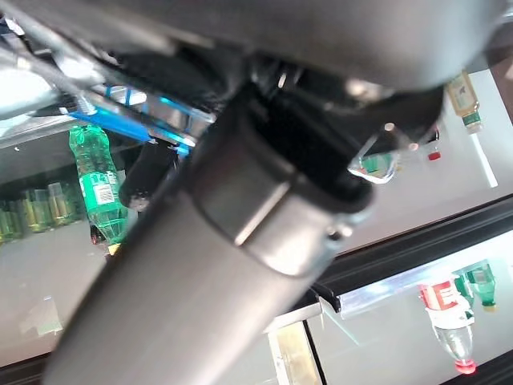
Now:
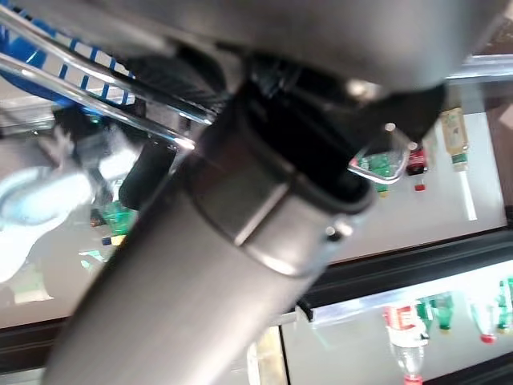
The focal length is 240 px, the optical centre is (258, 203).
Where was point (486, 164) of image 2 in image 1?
[500, 123]
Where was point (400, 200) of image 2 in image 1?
[415, 173]
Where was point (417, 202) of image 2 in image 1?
[432, 173]
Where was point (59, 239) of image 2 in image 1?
[63, 262]
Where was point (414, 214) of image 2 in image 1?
[433, 186]
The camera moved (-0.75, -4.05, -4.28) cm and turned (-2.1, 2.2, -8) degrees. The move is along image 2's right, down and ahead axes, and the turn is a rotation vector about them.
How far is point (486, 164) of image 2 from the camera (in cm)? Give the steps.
Match in image 1: (500, 123)
Lens distortion: too large to triangulate
Depth by eye ≈ 77.9 cm
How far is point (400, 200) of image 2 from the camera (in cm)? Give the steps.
Match in image 1: (415, 173)
Lens distortion: small
With the camera's turn undone = (415, 173) rotated by (2.1, -2.2, 8) degrees = (406, 186)
Disparity in y = 186 − 200 = -14 px
Pixels from centre = 186 − 203 = -17 px
Depth = (focal length × move down − pixels from centre × move ahead) ÷ disparity = (240 × (-4.05) − (-17) × (-4.28)) ÷ (-14) = (-972 − 72.76) ÷ (-14) = -1044.76 ÷ (-14) = 74.6 cm
